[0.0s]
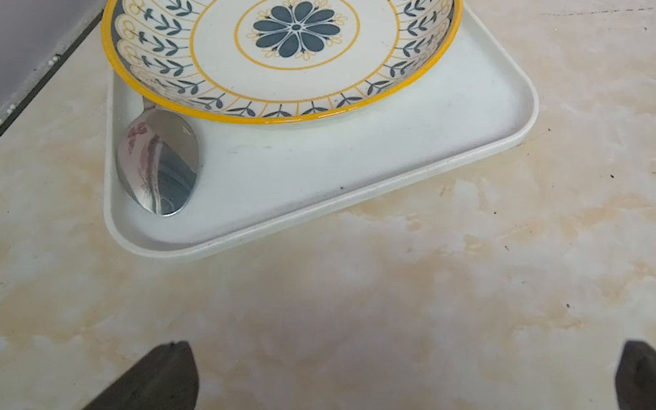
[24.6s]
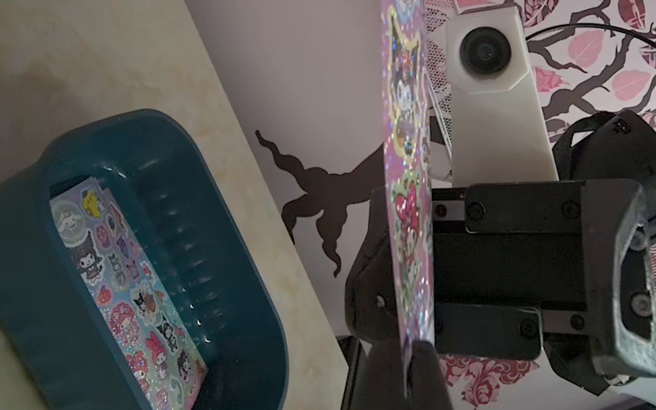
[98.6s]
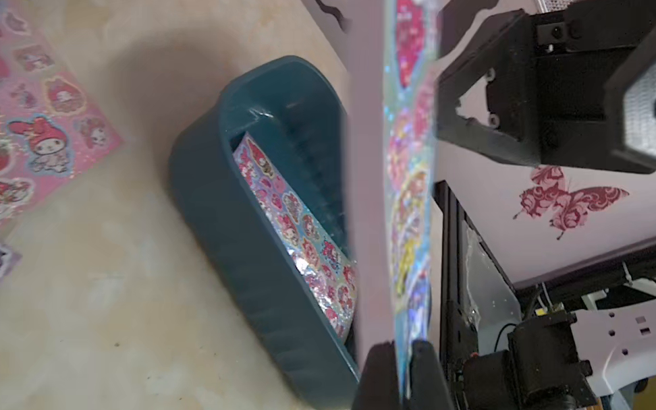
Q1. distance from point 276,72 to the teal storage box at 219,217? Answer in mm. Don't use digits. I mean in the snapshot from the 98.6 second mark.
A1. One hundred sixteen millimetres

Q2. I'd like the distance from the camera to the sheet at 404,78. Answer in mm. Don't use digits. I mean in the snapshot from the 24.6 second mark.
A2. Ninety-one millimetres

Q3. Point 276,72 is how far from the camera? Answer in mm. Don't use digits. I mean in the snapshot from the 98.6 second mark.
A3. Three hundred forty-eight millimetres

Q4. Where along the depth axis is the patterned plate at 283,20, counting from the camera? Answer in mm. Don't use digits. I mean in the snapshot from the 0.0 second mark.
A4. Two hundred eighty millimetres

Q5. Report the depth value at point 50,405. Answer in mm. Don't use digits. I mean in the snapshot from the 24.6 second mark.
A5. Three hundred eleven millimetres

